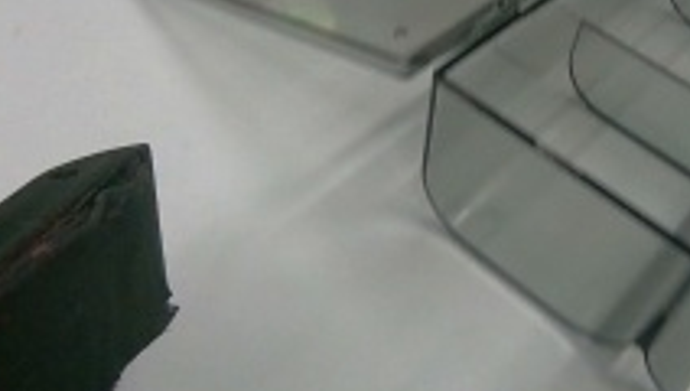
[request] what is distance of the spot at x=646, y=53 to the camera
A. 135 millimeters
B. 207 millimeters
[reply] B.
[request] Which object lies further away from the lens, the spot at x=333, y=171 or the spot at x=405, y=360?
A. the spot at x=405, y=360
B. the spot at x=333, y=171
[reply] B.
[request] Tell me the distance from the camera to the spot at x=14, y=307.
A. 18 millimeters
B. 43 millimeters
C. 28 millimeters
D. 66 millimeters
[reply] D.
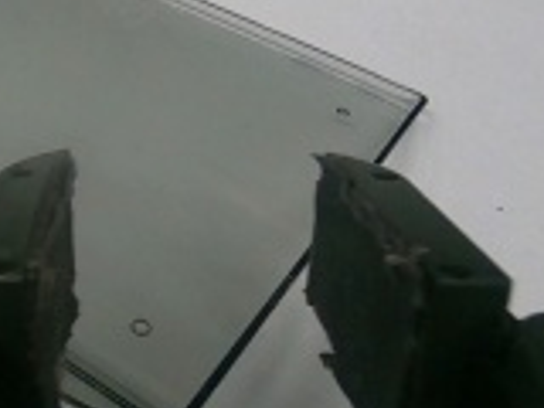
[request] what is distance of the spot at x=15, y=151 to the camera
A. 284 millimeters
B. 470 millimeters
C. 104 millimeters
D. 171 millimeters
[reply] D.
[request] Which object lies further away from the lens, the spot at x=460, y=290 or the spot at x=355, y=22?
A. the spot at x=460, y=290
B. the spot at x=355, y=22
[reply] B.
[request] Tell me the distance from the camera to the spot at x=229, y=273.
A. 50 millimeters
B. 28 millimeters
C. 89 millimeters
D. 161 millimeters
[reply] D.
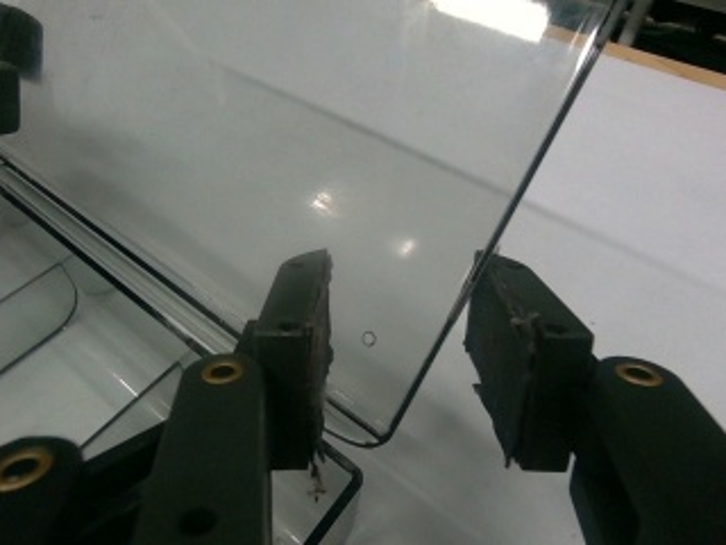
[request] what is distance of the spot at x=495, y=489 to the camera
A. 71 millimeters
B. 141 millimeters
C. 282 millimeters
D. 563 millimeters
[reply] B.
[request] Which object lies further away from the lens, the spot at x=711, y=391 or the spot at x=527, y=328?
A. the spot at x=527, y=328
B. the spot at x=711, y=391
[reply] B.
[request] Tell me the distance from the camera to the spot at x=407, y=516.
A. 294 millimeters
B. 136 millimeters
[reply] B.
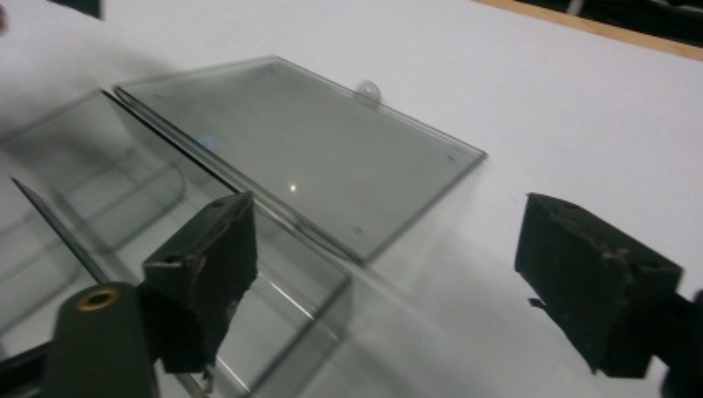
[request] what is distance of the spot at x=493, y=141 to the camera
A. 228 millimeters
B. 42 millimeters
C. 129 millimeters
D. 73 millimeters
[reply] A.
[request] Which object lies further away from the lens, the spot at x=96, y=33 or the spot at x=564, y=146?
A. the spot at x=96, y=33
B. the spot at x=564, y=146
[reply] A.
[request] Tell me the distance from the camera to the spot at x=484, y=324.
A. 158 millimeters
B. 337 millimeters
[reply] A.
